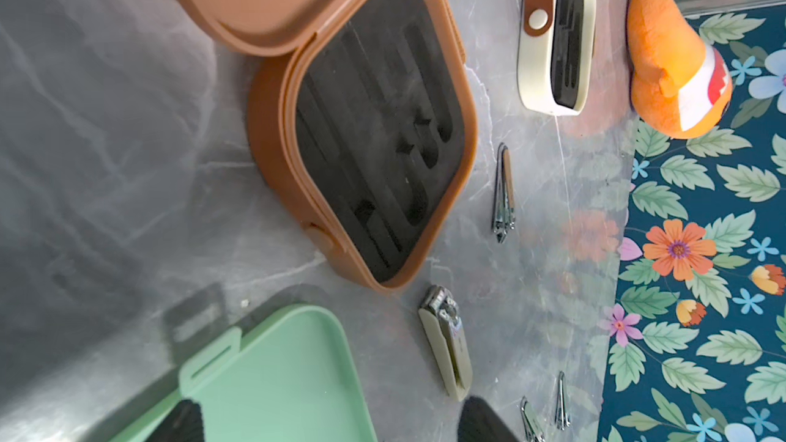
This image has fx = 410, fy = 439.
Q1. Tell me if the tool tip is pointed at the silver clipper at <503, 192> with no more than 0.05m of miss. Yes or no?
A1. No

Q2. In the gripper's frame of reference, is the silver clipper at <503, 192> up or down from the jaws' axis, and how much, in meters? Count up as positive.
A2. -0.042

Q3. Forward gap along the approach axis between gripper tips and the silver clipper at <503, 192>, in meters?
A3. 0.187

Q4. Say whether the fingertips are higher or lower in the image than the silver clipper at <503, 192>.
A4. Lower

